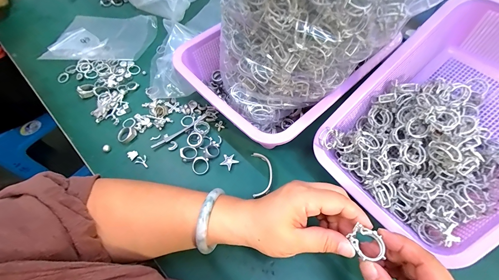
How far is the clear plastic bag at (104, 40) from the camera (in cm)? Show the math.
Edges: (38, 58), (156, 19)
Real size ≈ 25.5 cm
Size in pixels = √((156 - 38)² + (58 - 19)²) = 124 px
Focal length ≈ 240 px
Distance = focal length × real size / size in pixels = 240 × 25.5 / 124 = 49.4 cm
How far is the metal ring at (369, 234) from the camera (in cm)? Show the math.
Edges: (357, 222), (382, 260)
Real size ≈ 4.0 cm
Size in pixels = √((382 - 357)² + (260 - 222)²) = 45 px
Distance = focal length × real size / size in pixels = 240 × 4.0 / 45 = 21.3 cm
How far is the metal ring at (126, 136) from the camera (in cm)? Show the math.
Edges: (117, 135), (137, 135)
Real size ≈ 3.1 cm
Size in pixels = 137 - 117 = 20 px
Distance = focal length × real size / size in pixels = 240 × 3.1 / 20 = 37.2 cm
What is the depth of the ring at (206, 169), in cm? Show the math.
Edges: (200, 156), (200, 175)
Real size ≈ 2.7 cm
Size in pixels = 175 - 156 = 19 px
Distance = focal length × real size / size in pixels = 240 × 2.7 / 19 = 34.1 cm
